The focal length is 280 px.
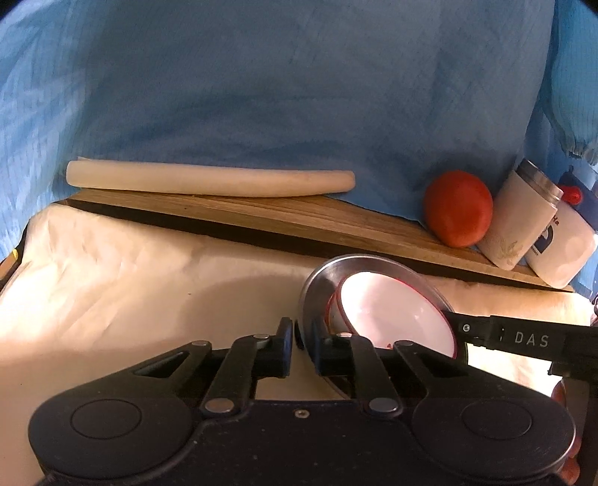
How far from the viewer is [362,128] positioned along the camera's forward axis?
22.1 centimetres

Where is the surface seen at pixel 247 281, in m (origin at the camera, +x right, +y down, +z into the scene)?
(-0.044, 0.019, 0.222)

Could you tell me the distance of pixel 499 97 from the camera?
0.548ft

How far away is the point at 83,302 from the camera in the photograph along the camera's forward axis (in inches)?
6.30

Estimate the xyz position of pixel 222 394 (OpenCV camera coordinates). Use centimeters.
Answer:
(-2.0, 3.5, 6.3)

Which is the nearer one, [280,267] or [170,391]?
[170,391]

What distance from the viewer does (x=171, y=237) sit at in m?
0.214

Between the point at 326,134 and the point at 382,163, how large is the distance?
60mm

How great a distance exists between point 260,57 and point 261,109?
0.044 meters

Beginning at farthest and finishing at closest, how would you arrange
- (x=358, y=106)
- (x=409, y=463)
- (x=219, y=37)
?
(x=358, y=106) > (x=219, y=37) > (x=409, y=463)

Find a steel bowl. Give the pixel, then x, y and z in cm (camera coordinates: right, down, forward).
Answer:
(318, 284), at (0.9, 1.6, 16.4)

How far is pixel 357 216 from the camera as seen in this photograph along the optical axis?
8.96 inches

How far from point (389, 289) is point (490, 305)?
20.3 centimetres

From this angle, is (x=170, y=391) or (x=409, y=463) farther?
(x=170, y=391)

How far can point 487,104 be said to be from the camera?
0.578 feet

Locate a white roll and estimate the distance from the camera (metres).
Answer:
[209,181], 0.181 metres

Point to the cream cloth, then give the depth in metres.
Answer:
(131, 284), 0.187 metres

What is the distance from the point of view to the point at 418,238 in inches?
9.05

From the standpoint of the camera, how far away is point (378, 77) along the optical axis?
0.186m

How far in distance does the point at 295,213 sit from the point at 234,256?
0.214ft
